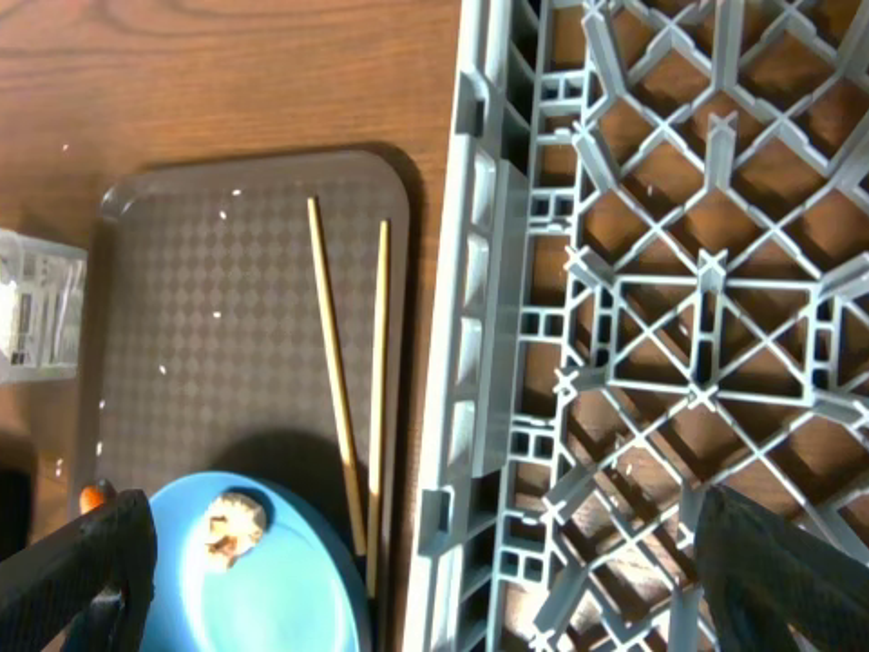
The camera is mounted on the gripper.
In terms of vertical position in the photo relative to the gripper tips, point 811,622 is further down.
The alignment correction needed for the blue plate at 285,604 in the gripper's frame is 10 centimetres left and 26 centimetres down.
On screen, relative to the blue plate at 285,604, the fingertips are higher.
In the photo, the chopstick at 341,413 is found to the left of the gripper.
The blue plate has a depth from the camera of 39 centimetres.
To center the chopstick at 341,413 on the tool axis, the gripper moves 6 centimetres left and 14 centimetres down.
